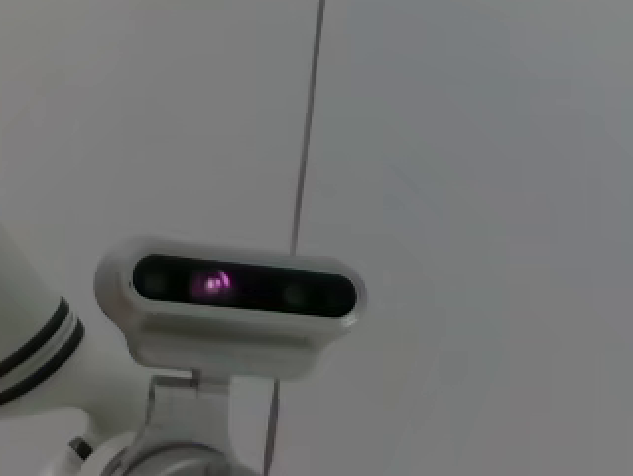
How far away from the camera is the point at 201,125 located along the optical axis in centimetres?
73.2

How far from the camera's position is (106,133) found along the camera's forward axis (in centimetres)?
72.1

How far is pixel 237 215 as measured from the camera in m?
0.736

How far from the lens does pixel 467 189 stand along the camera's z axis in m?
0.763

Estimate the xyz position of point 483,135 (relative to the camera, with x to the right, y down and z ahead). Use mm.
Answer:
(104, -64, 765)

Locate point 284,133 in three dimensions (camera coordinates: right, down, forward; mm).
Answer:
(-20, -64, 742)

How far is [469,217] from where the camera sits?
2.503 feet

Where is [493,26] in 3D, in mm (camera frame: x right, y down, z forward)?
(109, -131, 767)

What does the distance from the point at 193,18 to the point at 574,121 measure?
24.8cm

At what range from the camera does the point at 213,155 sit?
73.3cm

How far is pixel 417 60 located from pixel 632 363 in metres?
0.239

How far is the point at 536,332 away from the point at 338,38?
0.733 feet

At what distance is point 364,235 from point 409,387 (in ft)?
0.330

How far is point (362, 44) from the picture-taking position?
751 millimetres

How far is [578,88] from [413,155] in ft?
0.377

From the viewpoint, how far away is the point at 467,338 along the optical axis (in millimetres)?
762

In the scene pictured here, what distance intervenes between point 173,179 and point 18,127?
0.096m

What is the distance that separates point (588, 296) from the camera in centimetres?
77.8
